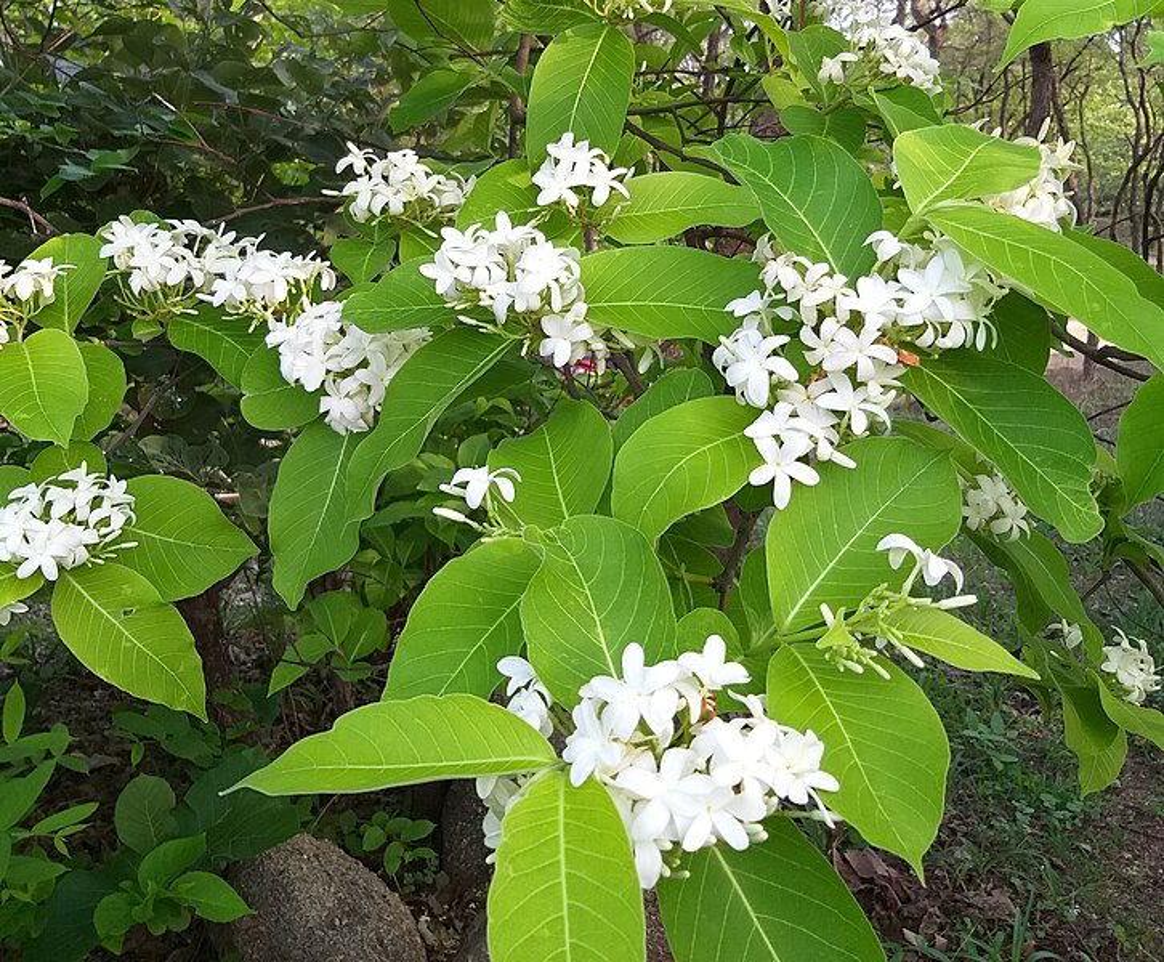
The distance between the lens and the rock seen at 319,909 is 1312 mm.
The actual distance between the white flower seen at 481,485 and the white petal cluster seen at 844,348 is close to 156 mm.
The flower cluster seen at 674,754 sits 488 mm from the camera.
The camera sees the white flower seen at 481,485 at a depth of 616 mm.
